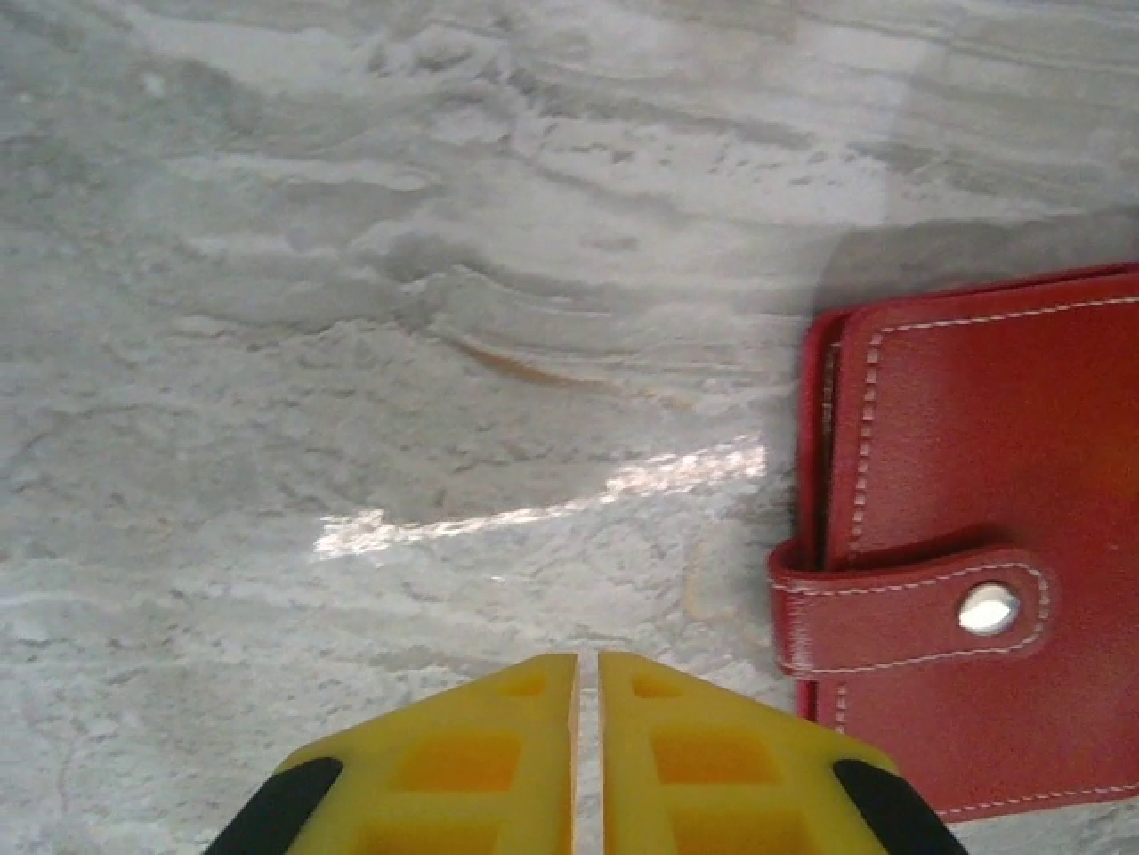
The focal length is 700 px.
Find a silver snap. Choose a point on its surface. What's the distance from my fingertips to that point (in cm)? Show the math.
Where the fingertips would meet: pixel (588, 691), depth ≈ 9.3 cm
Silver snap: pixel (990, 606), depth ≈ 11.5 cm
Ahead = object depth - fingertip depth = 11.5 - 9.3 = 2.2 cm
Right of the fingertips ≈ 6.7 cm
Down from the fingertips ≈ -0.5 cm
Straight-line distance = sqrt(ahead^2 + right^2 + down^2) = sqrt(2.2^2 + 6.7^2 + (-0.5)^2) = 7.1 cm
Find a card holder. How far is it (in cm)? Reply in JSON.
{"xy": [954, 586], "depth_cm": 11.4}
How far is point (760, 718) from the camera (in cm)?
7.0
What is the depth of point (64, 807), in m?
0.123
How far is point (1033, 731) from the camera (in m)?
0.133
